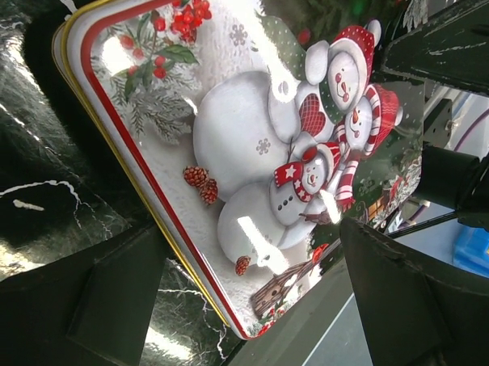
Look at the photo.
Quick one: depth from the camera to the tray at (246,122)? Around 0.117 meters.
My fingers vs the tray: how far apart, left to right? Left by 0.003 meters.
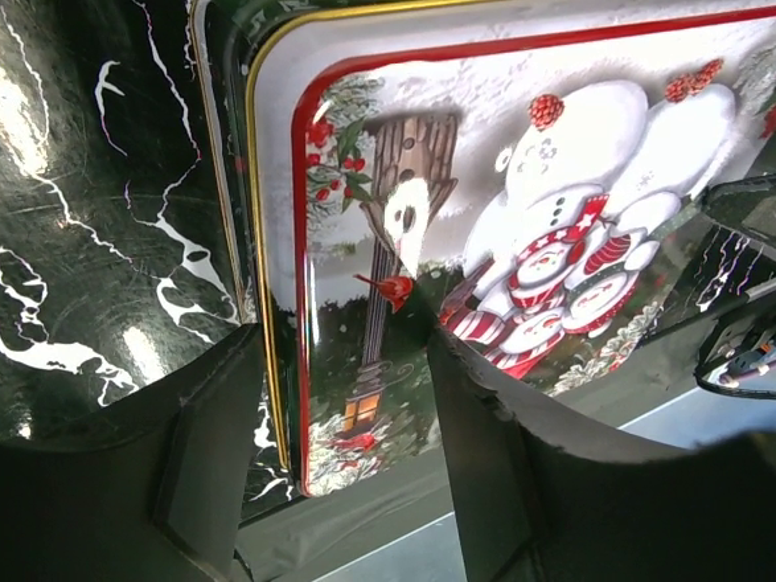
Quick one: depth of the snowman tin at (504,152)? Around 0.116 meters.
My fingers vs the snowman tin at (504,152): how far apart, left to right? Right by 0.036 meters.
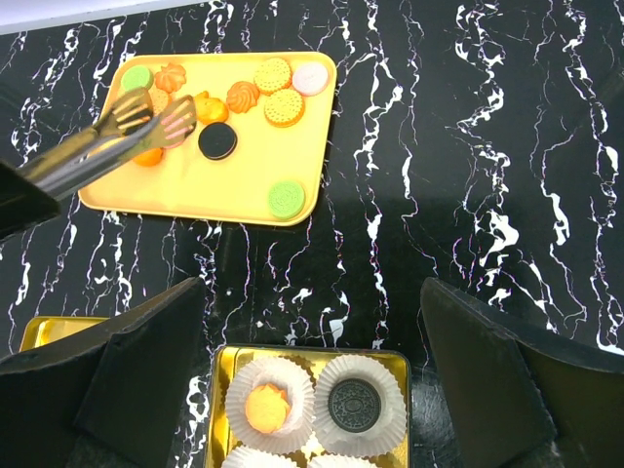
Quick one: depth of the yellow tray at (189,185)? Around 0.454 meters.
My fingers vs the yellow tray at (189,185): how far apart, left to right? Left by 0.148 meters.
